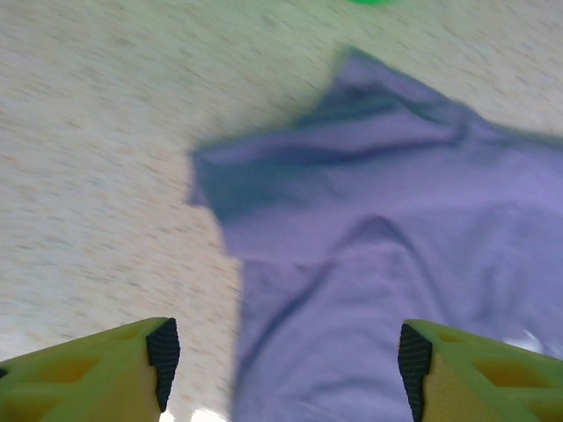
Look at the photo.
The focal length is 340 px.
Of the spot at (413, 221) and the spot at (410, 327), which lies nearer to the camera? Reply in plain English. Comparing the spot at (413, 221) with the spot at (410, 327), the nearer to the camera is the spot at (410, 327).
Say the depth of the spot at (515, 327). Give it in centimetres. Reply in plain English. The distance from the camera to the spot at (515, 327) comes out to 23.0 cm.
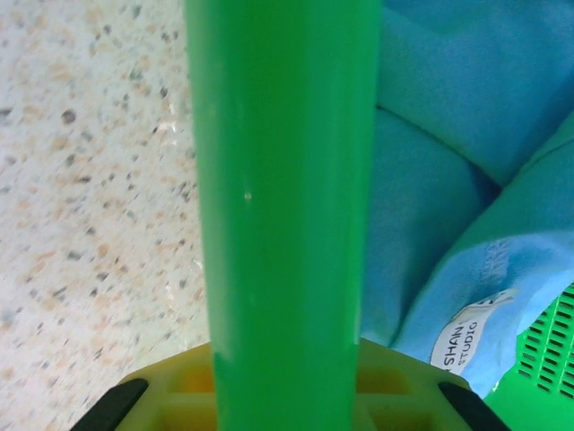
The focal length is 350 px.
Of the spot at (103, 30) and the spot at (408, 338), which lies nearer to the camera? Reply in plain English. Comparing the spot at (103, 30) with the spot at (408, 338), the nearer to the camera is the spot at (103, 30).
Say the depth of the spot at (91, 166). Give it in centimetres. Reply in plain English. The distance from the camera to the spot at (91, 166) comes out to 10.3 cm.
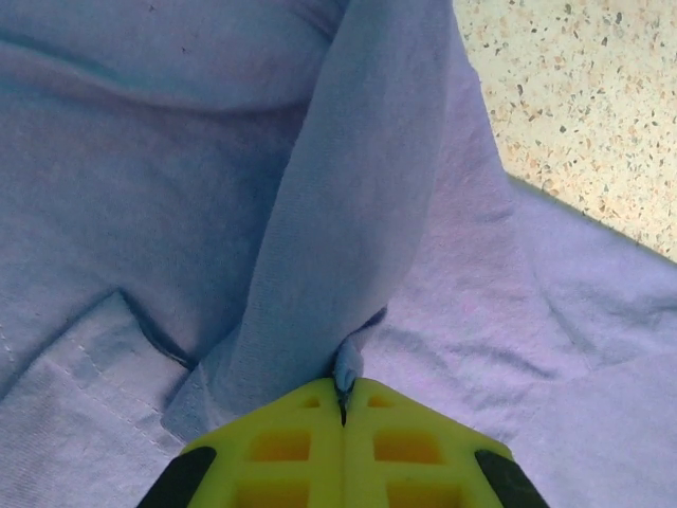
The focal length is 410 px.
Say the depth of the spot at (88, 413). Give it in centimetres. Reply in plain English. The distance from the camera to the spot at (88, 413) comes out to 11.6 cm.
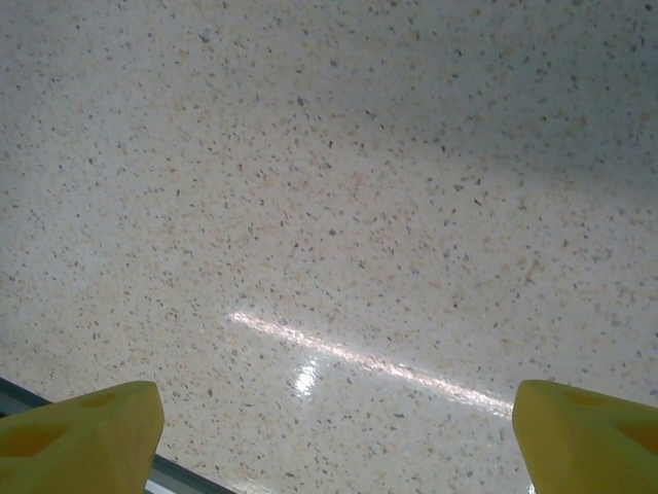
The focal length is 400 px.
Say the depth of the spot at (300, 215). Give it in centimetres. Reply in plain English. The distance from the camera to the spot at (300, 215) comes out to 22.9 cm.
